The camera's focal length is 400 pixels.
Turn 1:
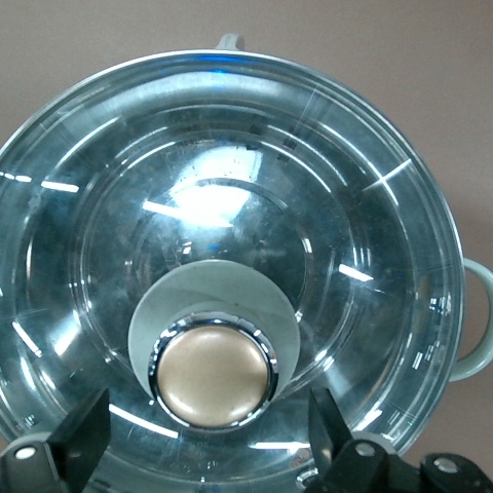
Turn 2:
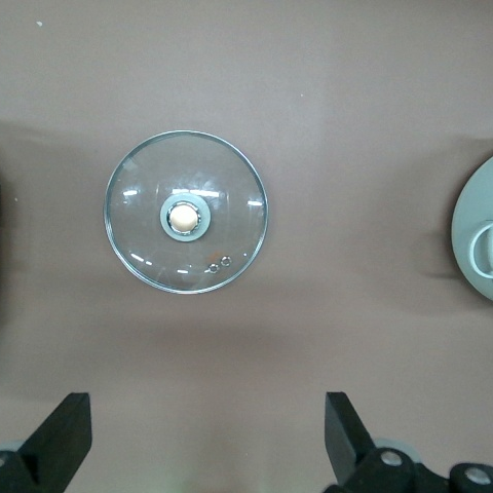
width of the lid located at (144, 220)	24.1 cm
